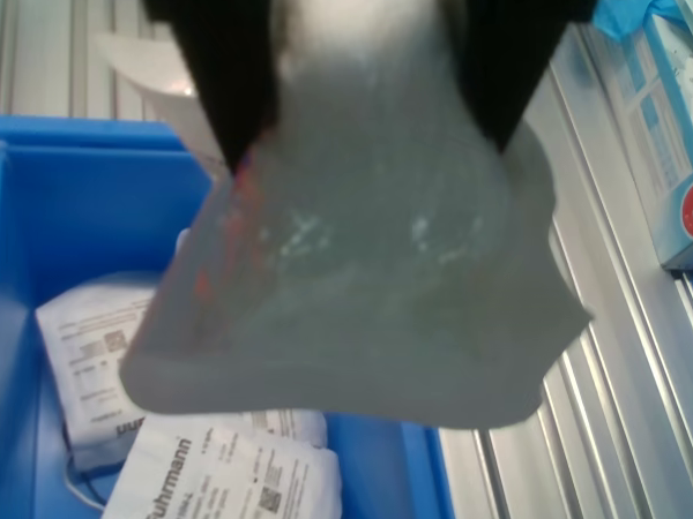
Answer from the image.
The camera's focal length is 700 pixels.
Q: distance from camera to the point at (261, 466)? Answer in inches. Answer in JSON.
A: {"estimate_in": 10.9}
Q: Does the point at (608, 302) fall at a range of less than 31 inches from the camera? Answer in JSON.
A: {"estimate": true}
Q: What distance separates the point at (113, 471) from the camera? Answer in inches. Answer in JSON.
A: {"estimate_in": 12.3}
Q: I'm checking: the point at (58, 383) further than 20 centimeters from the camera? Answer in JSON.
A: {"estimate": true}
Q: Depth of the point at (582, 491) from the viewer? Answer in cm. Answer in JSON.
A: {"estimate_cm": 36.8}
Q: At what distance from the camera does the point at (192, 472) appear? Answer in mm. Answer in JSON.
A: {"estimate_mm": 261}
